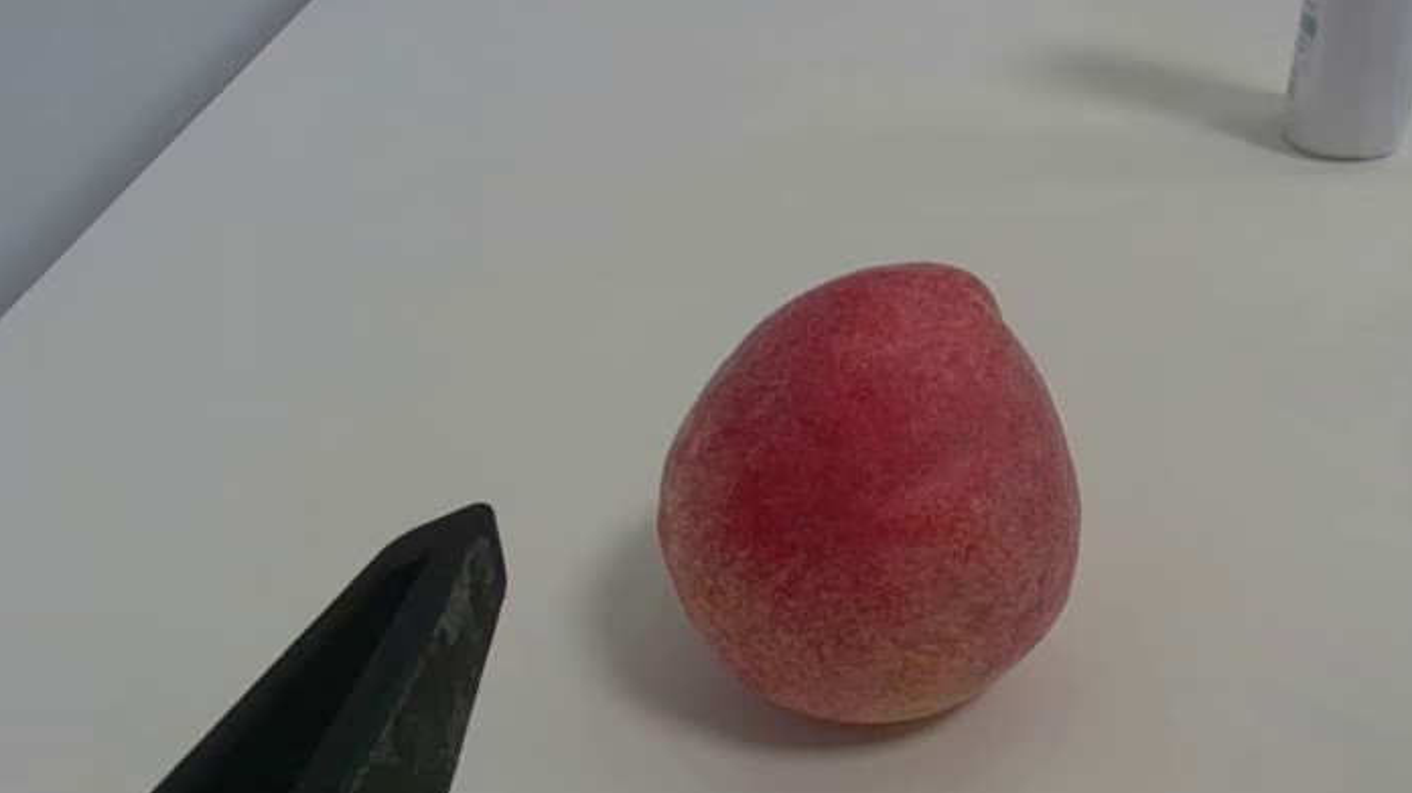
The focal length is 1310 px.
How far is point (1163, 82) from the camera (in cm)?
46.5
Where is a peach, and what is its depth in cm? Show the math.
Position in the image: (867, 499)
Edges: (761, 323), (980, 691)
Apparent size = sqrt((980 - 761)^2 + (691 - 323)^2) = 428 px
Physical size ≈ 7.1 cm
Depth = focal length * physical size / apparent size = 1310 * 7.1 / 428 = 21.7 cm
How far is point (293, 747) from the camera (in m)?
0.091
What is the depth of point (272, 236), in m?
0.398
